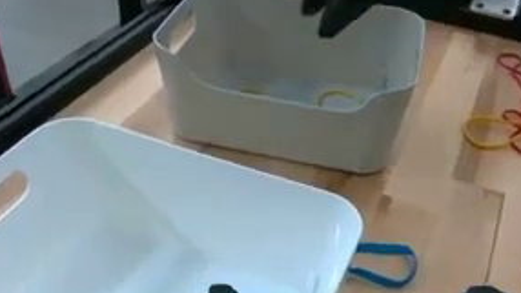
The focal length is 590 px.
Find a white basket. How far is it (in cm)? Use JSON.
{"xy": [285, 77], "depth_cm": 54.9}
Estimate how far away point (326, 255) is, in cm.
33.0
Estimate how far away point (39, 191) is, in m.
0.34
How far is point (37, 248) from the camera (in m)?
0.35
